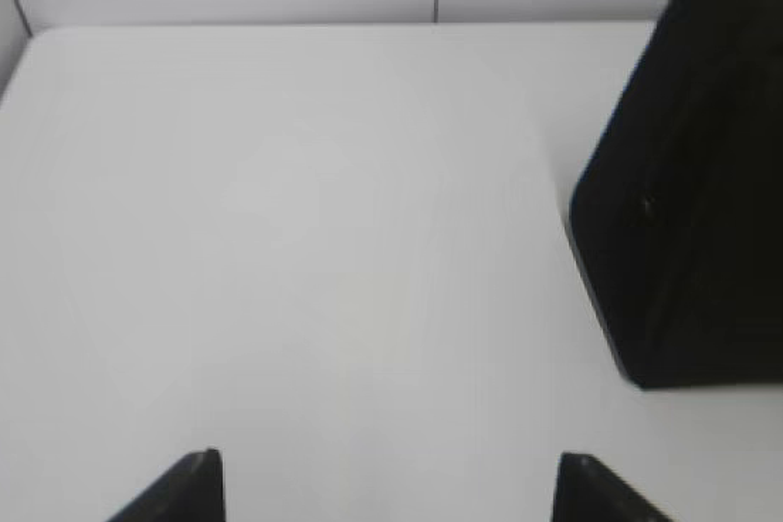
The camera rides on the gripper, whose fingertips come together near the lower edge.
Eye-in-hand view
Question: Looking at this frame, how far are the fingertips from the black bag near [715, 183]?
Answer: 26.9cm

